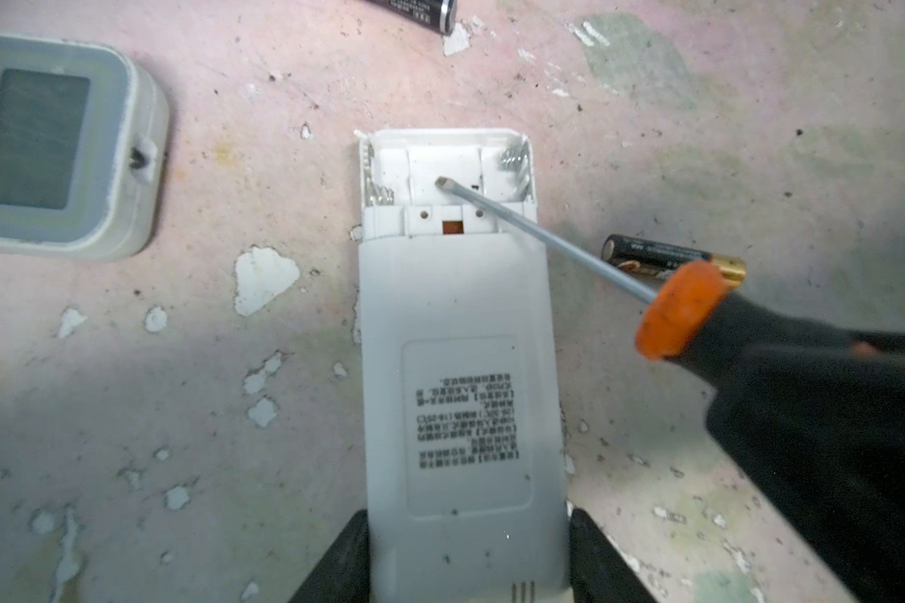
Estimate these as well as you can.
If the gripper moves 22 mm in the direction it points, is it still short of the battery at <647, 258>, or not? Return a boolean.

true

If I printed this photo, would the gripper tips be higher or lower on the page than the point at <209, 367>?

lower

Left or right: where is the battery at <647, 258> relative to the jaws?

right

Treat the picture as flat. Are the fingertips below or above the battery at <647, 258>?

below

